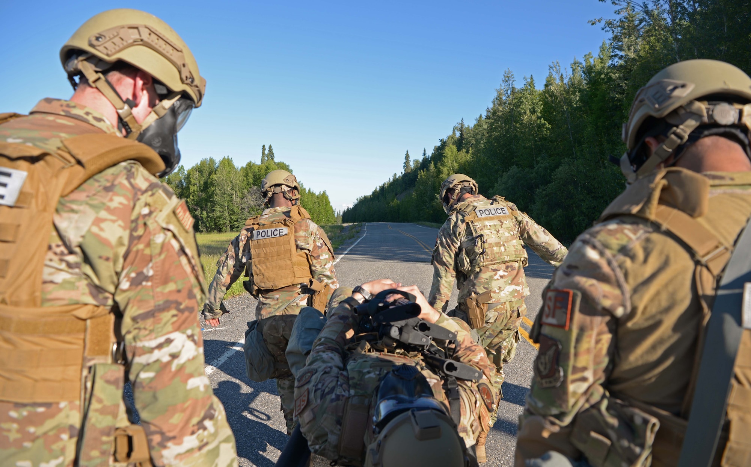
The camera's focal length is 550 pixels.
Question: Exceeds 10 cm in width: the camouflage trousers @ (498, 337)?
1) Yes
2) No
Answer: 1

Question: Exceeds 10 cm in width: the tan combat helmet @ (135, 52)?
1) No
2) Yes
Answer: 2

